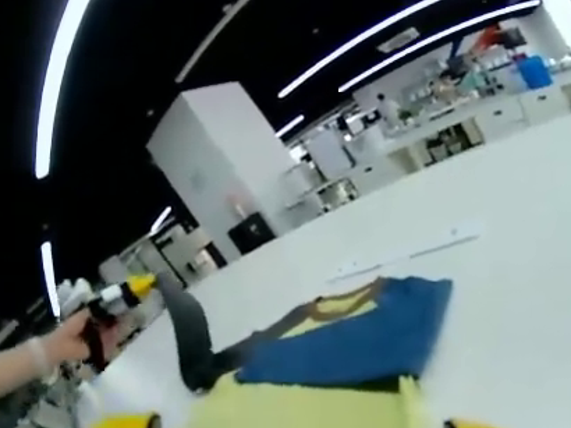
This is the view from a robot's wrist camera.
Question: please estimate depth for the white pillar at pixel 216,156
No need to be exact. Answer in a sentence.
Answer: Along the camera's viewing axis, the white pillar at pixel 216,156 is 305 cm out.

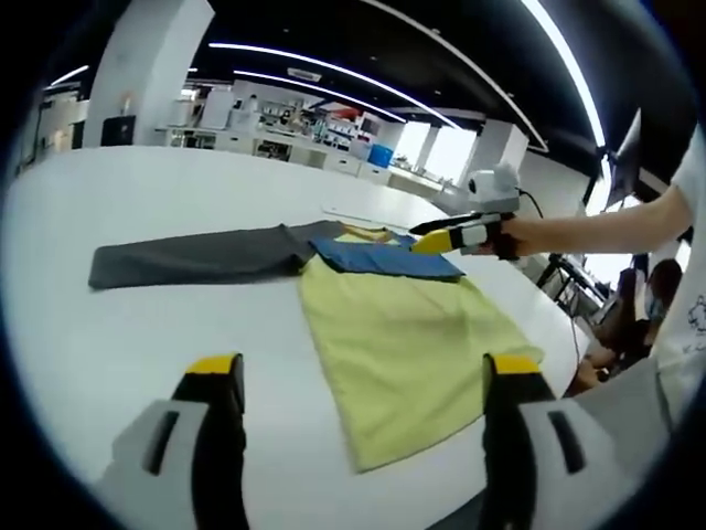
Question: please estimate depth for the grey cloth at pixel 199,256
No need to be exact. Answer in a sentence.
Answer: Along the camera's viewing axis, the grey cloth at pixel 199,256 is 24 cm out.

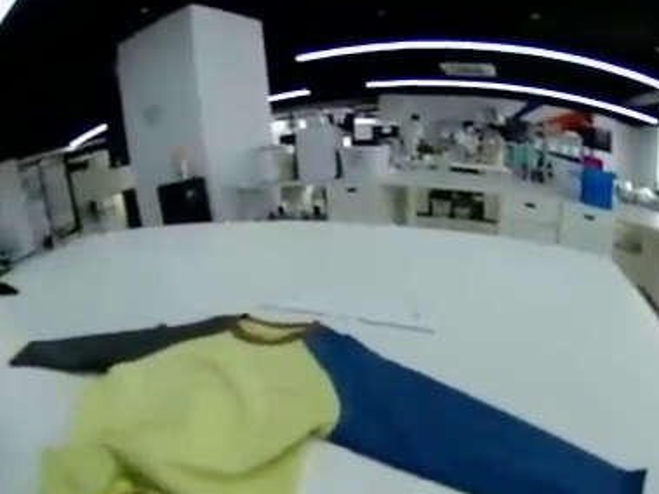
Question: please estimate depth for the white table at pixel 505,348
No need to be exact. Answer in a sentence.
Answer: Along the camera's viewing axis, the white table at pixel 505,348 is 44 cm out.

